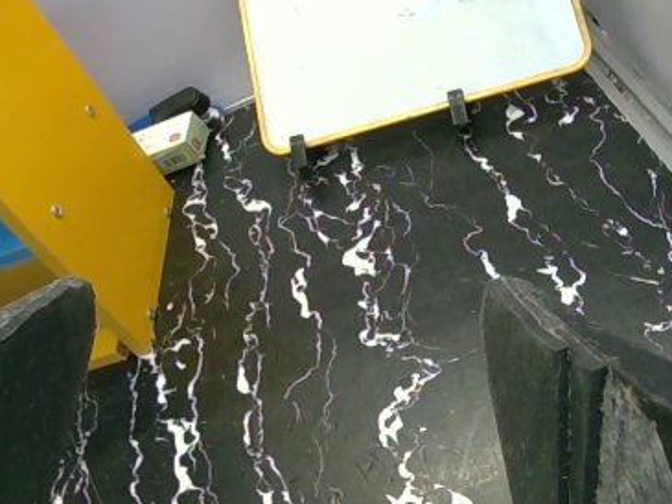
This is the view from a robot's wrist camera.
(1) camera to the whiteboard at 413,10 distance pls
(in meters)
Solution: The whiteboard at 413,10 sits about 0.640 meters away.
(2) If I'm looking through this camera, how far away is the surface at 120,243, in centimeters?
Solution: I'd estimate 60.5 centimeters.
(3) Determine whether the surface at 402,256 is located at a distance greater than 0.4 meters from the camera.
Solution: Yes.
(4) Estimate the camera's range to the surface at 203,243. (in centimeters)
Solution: Maybe 66.5 centimeters.
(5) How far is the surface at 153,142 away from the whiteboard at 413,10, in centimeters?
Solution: Around 30.1 centimeters, point to point.
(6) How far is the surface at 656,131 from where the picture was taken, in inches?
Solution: The camera is 21.6 inches from the surface at 656,131.
